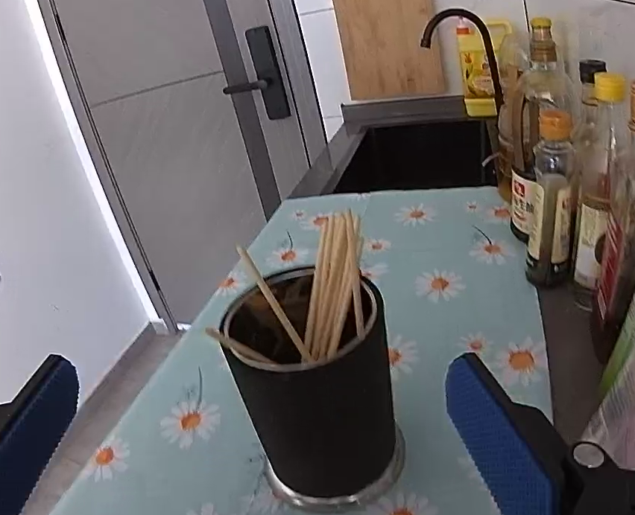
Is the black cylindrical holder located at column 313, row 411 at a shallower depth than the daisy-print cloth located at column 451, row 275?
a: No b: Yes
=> b
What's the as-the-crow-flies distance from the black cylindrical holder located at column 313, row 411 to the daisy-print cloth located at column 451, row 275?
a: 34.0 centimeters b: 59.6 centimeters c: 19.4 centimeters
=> a
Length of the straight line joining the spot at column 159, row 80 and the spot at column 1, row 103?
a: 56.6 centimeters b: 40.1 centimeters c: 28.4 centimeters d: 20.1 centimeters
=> a
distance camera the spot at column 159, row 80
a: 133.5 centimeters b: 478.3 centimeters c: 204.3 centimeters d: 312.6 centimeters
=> a
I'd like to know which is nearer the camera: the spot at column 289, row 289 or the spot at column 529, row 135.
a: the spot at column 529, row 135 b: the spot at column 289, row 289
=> b
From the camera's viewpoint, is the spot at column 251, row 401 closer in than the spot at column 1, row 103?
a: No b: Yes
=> b
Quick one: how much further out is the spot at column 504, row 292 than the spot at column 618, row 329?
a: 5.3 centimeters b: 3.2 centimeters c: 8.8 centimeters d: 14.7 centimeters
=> d
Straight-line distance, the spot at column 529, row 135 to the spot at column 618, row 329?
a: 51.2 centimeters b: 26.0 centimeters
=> b
